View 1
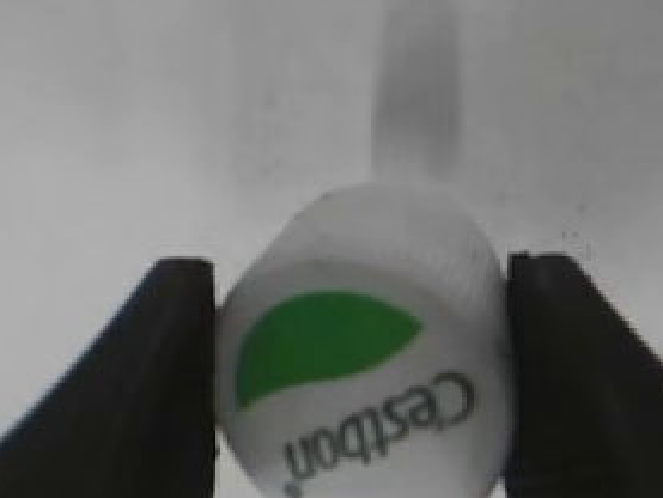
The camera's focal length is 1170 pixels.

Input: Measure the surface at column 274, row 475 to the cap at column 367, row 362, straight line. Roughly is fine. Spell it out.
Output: sixteen millimetres
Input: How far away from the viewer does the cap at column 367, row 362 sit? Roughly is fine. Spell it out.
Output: one hundred twelve millimetres
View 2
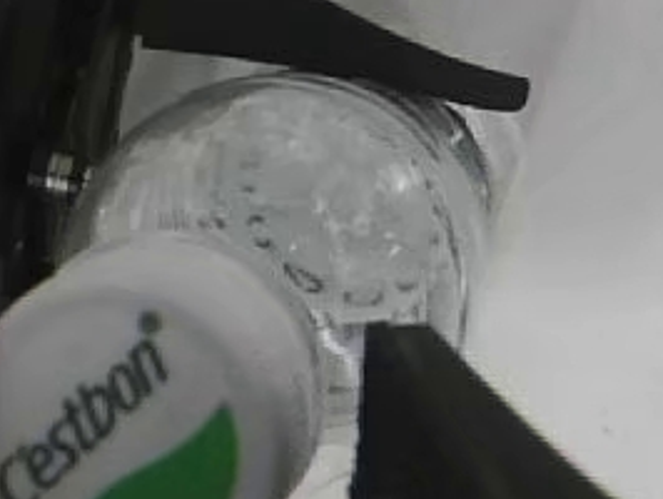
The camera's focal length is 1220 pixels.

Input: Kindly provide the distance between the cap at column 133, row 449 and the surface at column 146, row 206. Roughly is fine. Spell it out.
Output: sixty-one millimetres
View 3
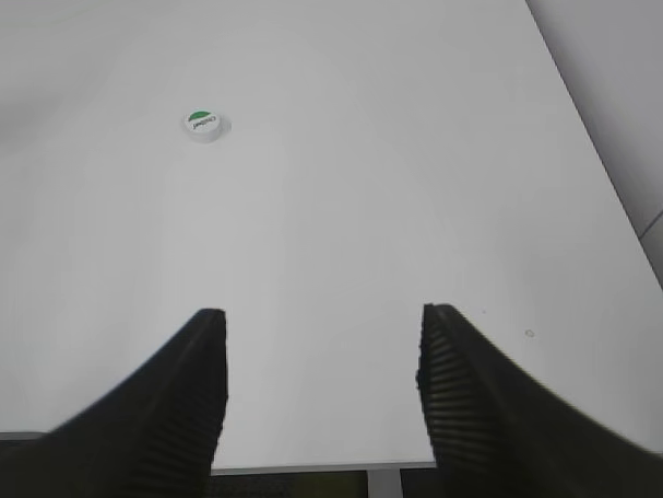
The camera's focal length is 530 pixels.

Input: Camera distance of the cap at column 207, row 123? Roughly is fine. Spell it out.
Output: four hundred sixty-seven millimetres
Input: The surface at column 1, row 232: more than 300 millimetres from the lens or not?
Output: yes
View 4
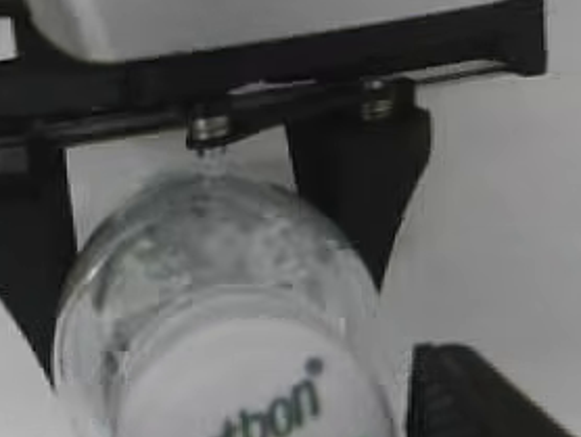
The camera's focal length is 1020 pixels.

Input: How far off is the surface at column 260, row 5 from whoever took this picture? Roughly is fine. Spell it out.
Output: one hundred thirty-three millimetres
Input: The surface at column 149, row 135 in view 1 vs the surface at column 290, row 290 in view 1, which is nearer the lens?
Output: the surface at column 290, row 290 in view 1
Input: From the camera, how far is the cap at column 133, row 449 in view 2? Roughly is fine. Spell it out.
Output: one hundred six millimetres
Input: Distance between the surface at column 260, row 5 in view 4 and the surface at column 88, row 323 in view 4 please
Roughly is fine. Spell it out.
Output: sixty millimetres
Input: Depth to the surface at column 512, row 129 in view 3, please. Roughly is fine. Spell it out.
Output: five hundred four millimetres
